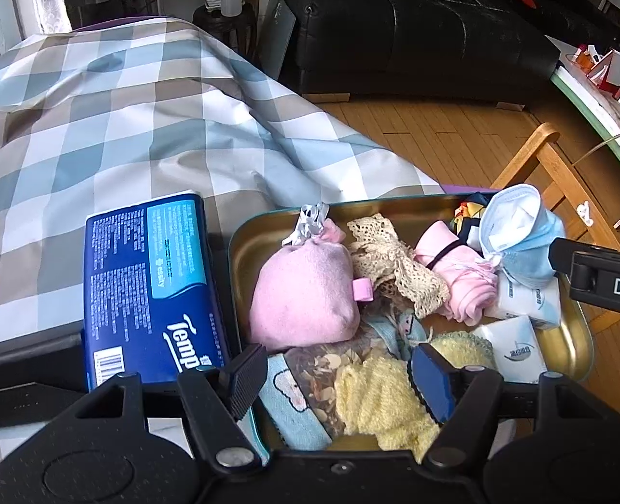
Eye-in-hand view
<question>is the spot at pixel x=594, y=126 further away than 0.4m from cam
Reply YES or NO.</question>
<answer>YES.</answer>
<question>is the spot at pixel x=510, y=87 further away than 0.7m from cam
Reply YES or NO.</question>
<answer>YES.</answer>
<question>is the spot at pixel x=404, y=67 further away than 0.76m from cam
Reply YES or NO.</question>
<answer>YES.</answer>
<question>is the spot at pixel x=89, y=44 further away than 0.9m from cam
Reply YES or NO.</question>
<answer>NO.</answer>
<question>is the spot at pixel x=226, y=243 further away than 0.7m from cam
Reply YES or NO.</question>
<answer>NO.</answer>
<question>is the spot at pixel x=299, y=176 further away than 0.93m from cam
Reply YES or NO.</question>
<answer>NO.</answer>
